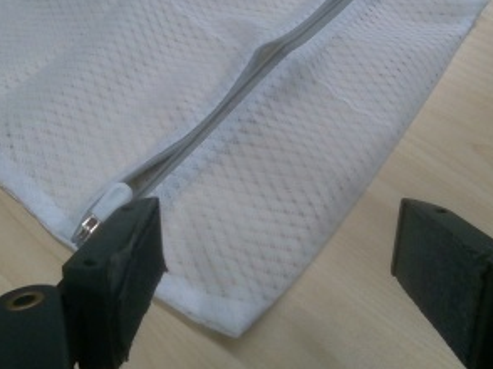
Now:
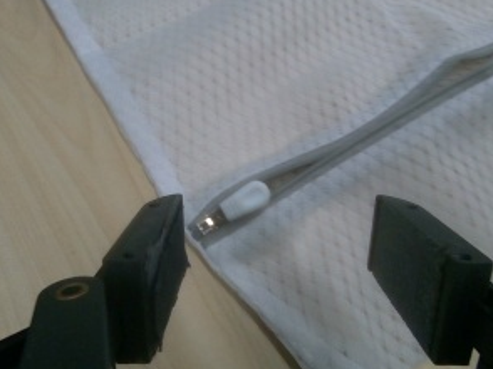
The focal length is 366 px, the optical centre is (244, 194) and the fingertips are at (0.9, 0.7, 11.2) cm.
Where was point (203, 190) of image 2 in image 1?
[80, 208]
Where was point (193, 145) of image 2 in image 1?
[64, 174]
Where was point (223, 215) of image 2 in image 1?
[96, 219]
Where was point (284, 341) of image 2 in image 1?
[173, 304]
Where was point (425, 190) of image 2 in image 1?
[261, 151]
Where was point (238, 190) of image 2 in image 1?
[104, 195]
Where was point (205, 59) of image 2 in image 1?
[57, 101]
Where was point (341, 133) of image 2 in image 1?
[189, 129]
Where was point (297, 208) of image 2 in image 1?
[165, 198]
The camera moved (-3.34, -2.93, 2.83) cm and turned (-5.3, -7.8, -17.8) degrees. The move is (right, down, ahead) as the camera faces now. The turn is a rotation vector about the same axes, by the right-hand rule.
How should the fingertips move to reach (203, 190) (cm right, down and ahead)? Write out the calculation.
In image 1: (80, 208)
Lens distortion: small
Corrected for the turn = (80, 208) rotated by (5.3, 7.8, 17.8) degrees = (144, 134)
Disparity in x = 144 - 203 = -59 px
Pixels from centre = 144 - 244 = -100 px
Depth = (focal length · move right - pixels from centre · move ahead) / disparity = (366 · (-3.34) - (-100) · 2.83) / (-59) = (-1222.44 - (-283)) / (-59) = -939.44 / (-59) = 15.9 cm
Right of the camera = (x - centre x) · depth / focal length = (203 - 244) · 15.9 / 366 = -1.8 cm
Down from the camera = (y - centre y) · depth / focal length = (190 - 194) · 15.9 / 366 = -0.2 cm
From the fingertips = (right, down, depth) - fingertips = (-1.8, -0.2, 15.9) - (0.9, 0.7, 11.2) = (-2.7, -0.9, 4.7) cm
Between the fingers? no
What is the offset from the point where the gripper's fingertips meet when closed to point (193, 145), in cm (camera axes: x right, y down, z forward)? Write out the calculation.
In image 1: (64, 174)
Lens distortion: small
Corrected for the turn = (64, 174) rotated by (5.3, 7.8, 17.8) degrees = (138, 97)
Disparity in x = 138 - 193 = -55 px
Pixels from centre = 138 - 244 = -106 px
Depth = (focal length · move right - pixels from centre · move ahead) / disparity = (366 · (-3.34) - (-106) · 2.83) / (-55) = (-1222.44 - (-299.98)) / (-55) = -922.46 / (-55) = 16.8 cm
Right of the camera = (x - centre x) · depth / focal length = (193 - 244) · 16.8 / 366 = -2.3 cm
Down from the camera = (y - centre y) · depth / focal length = (145 - 194) · 16.8 / 366 = -2.2 cm
From the fingertips = (right, down, depth) - fingertips = (-2.3, -2.2, 16.8) - (0.9, 0.7, 11.2) = (-3.2, -2.9, 5.6) cm
Between the fingers? no
